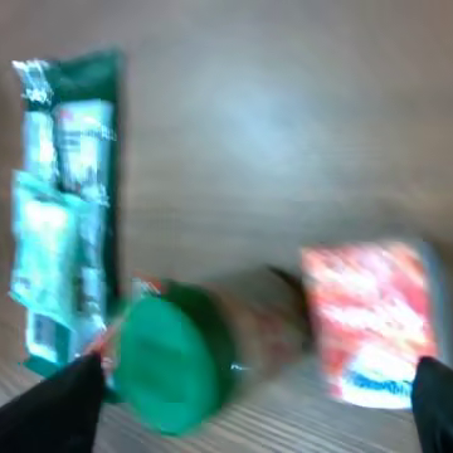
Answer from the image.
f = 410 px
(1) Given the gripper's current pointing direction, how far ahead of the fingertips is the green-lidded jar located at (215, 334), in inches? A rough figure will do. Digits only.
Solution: 3
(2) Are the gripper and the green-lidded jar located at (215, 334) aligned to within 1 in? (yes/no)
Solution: no
